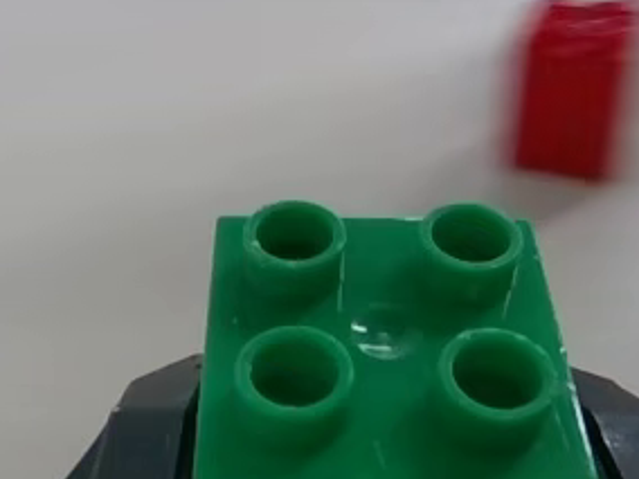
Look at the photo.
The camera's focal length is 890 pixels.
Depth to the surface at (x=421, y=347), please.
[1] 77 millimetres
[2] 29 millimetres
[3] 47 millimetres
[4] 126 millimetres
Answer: 1
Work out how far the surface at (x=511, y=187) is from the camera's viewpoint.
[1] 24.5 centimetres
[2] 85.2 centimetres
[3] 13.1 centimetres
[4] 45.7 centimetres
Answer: 1
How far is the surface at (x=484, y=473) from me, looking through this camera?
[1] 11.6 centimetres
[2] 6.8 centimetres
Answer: 2
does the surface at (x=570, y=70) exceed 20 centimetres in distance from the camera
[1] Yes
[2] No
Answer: 1
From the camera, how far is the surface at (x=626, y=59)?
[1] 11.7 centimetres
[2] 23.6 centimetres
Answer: 2
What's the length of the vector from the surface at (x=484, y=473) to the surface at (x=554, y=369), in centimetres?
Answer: 1.0 centimetres.
